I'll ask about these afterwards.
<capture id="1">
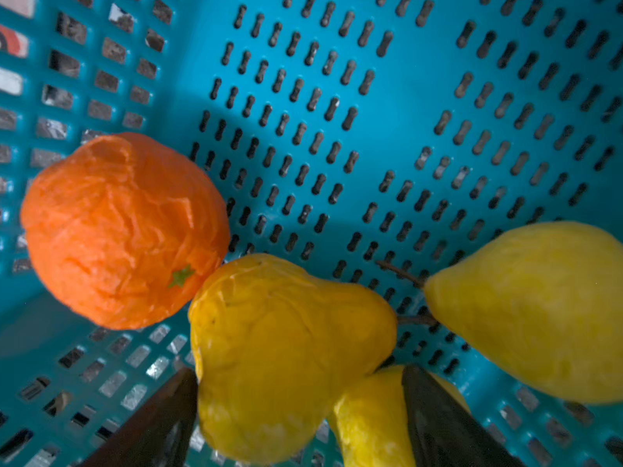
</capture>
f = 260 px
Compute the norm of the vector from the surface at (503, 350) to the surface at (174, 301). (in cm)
11.6 cm
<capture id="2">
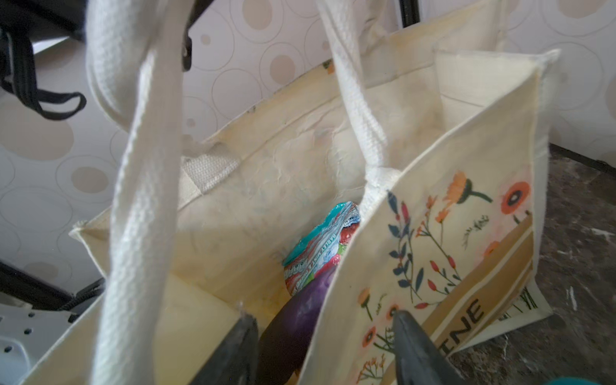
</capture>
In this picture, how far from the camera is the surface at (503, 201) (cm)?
15.7 cm
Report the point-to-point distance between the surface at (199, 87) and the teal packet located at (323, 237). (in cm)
41.3 cm
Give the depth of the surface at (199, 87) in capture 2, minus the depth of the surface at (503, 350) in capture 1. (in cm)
43.9 cm
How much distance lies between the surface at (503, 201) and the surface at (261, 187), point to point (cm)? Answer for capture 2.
19.8 cm
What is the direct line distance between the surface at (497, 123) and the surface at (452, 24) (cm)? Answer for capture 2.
9.8 cm
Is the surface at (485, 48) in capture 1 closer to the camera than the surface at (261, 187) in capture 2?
yes
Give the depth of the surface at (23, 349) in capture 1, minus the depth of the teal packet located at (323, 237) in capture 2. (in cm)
-19.8 cm
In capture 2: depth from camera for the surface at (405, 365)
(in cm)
7.8 cm
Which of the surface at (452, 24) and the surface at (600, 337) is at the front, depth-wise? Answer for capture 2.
the surface at (452, 24)
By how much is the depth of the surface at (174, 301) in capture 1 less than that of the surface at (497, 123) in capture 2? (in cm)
2.3 cm
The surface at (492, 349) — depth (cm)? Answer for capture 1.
9.2 cm
